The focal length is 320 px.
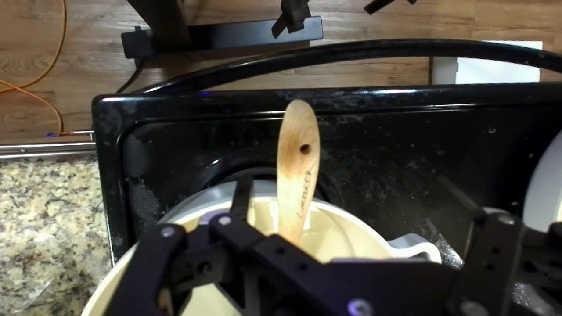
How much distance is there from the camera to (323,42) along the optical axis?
1231 mm

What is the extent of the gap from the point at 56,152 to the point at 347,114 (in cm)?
31.7

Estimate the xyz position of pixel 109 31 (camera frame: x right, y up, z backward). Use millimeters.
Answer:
(-584, 428, -1082)

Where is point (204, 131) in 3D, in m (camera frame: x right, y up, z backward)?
(-0.075, 0.026, -0.308)

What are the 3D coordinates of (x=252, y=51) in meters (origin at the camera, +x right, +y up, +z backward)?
(-0.109, 0.384, -1.154)

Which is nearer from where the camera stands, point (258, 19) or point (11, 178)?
point (11, 178)

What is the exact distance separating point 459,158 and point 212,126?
0.938ft

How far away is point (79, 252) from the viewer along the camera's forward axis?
35.2 cm

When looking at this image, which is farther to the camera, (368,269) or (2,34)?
(2,34)

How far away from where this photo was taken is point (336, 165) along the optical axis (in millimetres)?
346

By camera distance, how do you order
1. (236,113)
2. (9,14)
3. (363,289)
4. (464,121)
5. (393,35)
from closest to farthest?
(363,289)
(236,113)
(464,121)
(9,14)
(393,35)

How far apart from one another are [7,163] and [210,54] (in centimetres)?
89.1

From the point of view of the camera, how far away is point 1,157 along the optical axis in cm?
33.4

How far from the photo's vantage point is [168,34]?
0.826m

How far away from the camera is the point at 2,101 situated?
1.051 meters

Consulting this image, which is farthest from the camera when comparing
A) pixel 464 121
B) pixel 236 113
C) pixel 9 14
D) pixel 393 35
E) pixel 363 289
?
pixel 393 35

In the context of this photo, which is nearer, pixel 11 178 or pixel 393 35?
pixel 11 178

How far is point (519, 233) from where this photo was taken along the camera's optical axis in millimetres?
107

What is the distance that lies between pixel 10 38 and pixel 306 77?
98.3cm

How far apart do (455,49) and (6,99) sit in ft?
4.243

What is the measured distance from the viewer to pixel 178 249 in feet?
0.326

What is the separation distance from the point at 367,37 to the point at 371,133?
1.058 metres

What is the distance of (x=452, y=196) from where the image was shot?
0.453 ft
